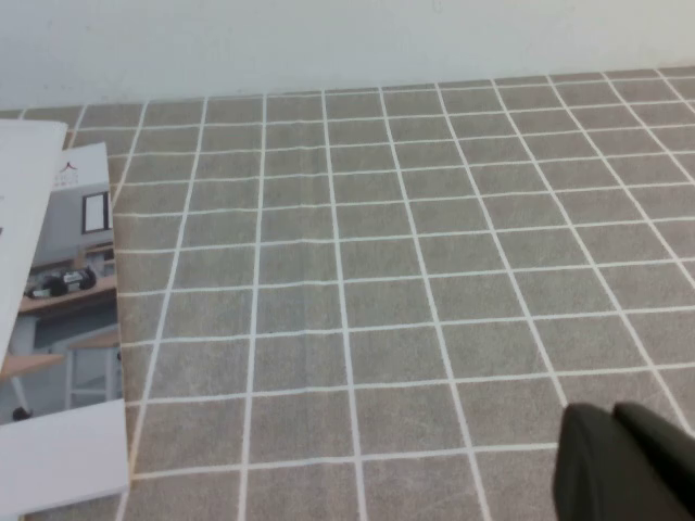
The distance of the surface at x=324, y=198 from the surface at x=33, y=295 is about 18.6 cm.
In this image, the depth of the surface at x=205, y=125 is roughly 51.8 cm.
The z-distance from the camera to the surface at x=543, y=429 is 29.8 cm.
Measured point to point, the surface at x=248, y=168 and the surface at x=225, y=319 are 15.5 cm apart.
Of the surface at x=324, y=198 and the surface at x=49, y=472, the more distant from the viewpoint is the surface at x=324, y=198.
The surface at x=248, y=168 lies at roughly 47.1 cm from the camera.
